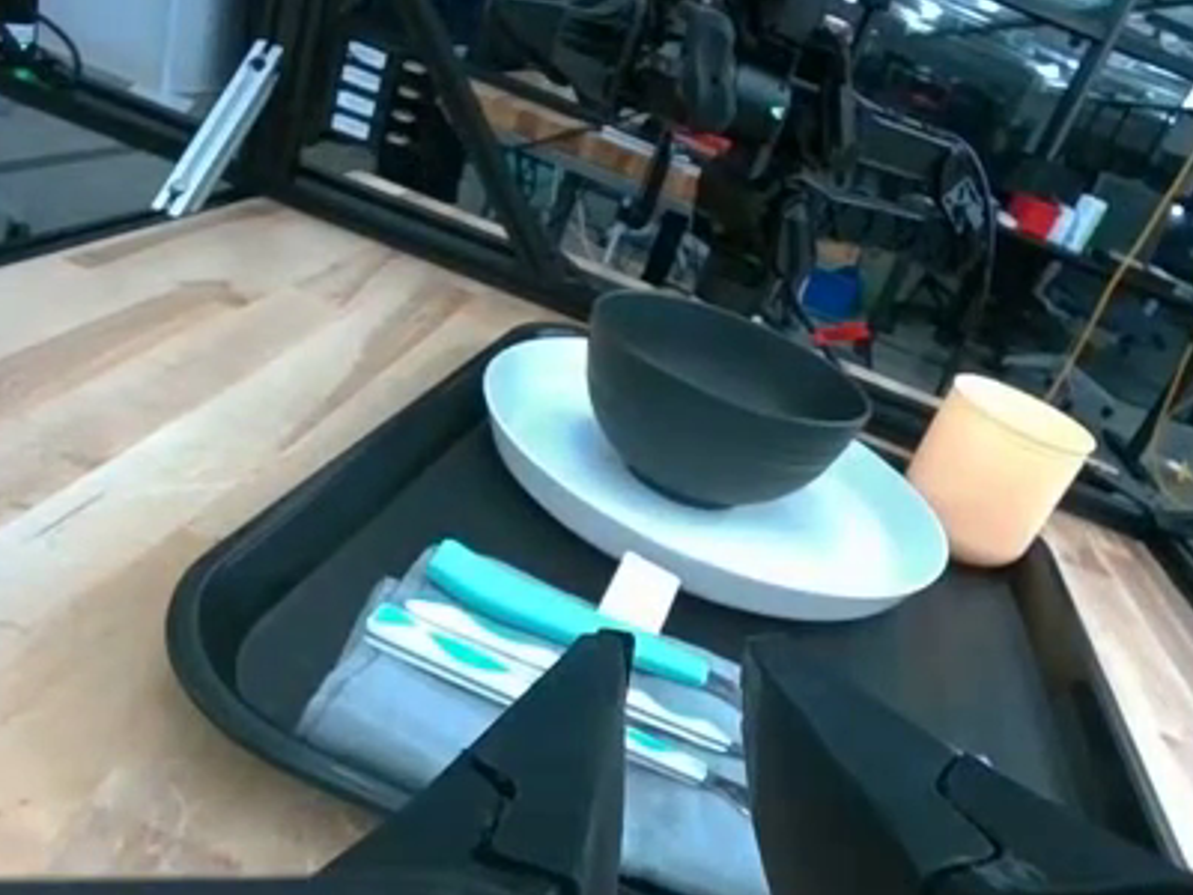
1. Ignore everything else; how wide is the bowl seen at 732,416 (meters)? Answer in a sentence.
Width-wise, the bowl seen at 732,416 comes in at 0.126 m.
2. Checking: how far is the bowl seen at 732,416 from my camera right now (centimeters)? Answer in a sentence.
The bowl seen at 732,416 has a depth from the camera of 43.0 cm.
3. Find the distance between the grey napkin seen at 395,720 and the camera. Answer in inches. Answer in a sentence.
The camera sees the grey napkin seen at 395,720 at a depth of 11.3 in.
